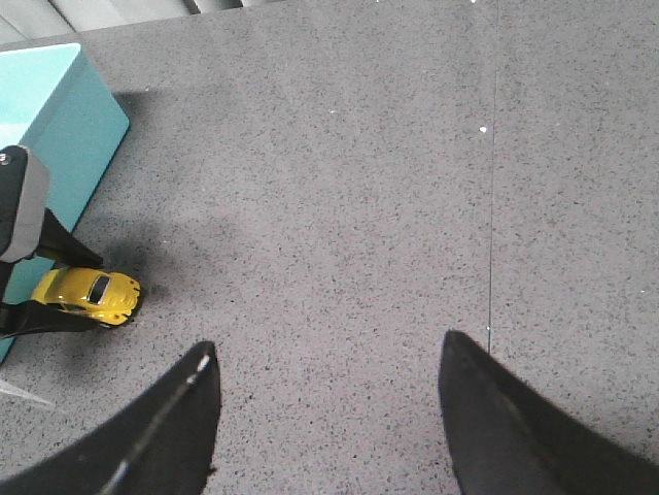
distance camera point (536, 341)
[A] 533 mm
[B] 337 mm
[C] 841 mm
[B] 337 mm
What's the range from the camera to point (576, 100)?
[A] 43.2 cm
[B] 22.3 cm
[A] 43.2 cm
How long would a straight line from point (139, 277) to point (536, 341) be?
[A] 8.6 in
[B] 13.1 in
[B] 13.1 in
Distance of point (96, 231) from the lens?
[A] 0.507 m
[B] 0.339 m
[A] 0.507 m
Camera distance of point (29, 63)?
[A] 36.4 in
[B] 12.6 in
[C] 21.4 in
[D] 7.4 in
[C] 21.4 in
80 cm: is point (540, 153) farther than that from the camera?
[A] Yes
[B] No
[B] No
